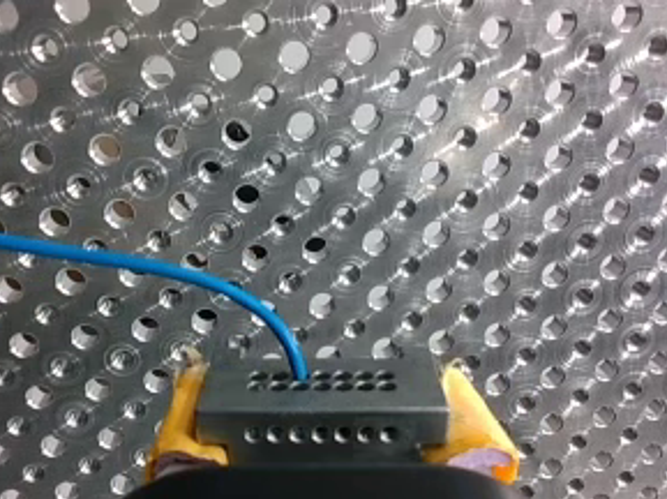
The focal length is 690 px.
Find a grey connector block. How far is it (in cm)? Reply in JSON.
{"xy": [356, 416], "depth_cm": 11.2}
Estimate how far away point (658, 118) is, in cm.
22.2
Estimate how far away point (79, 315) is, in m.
0.23
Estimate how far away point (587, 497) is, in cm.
27.6
